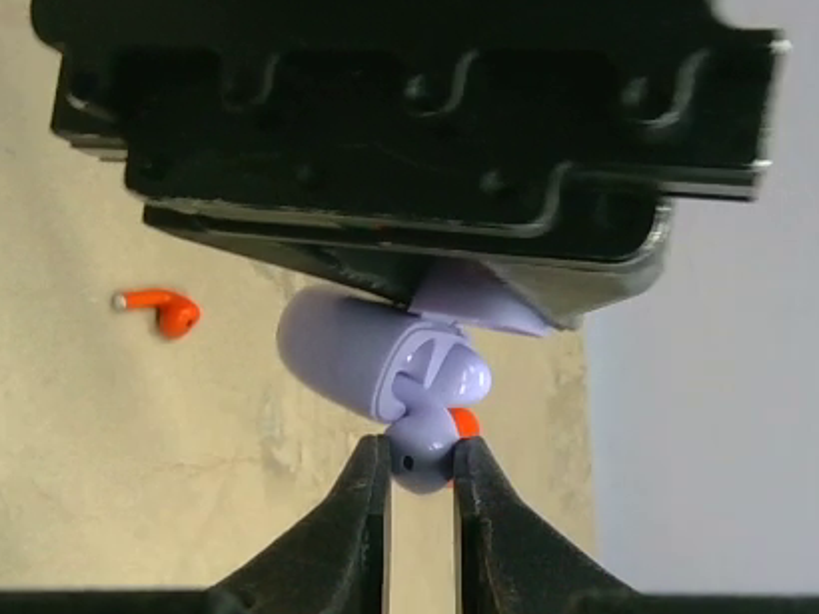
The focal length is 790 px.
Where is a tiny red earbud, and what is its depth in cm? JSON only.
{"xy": [178, 311], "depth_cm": 28.7}
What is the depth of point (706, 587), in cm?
75.6
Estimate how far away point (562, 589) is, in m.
0.078
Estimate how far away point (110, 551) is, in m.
0.289
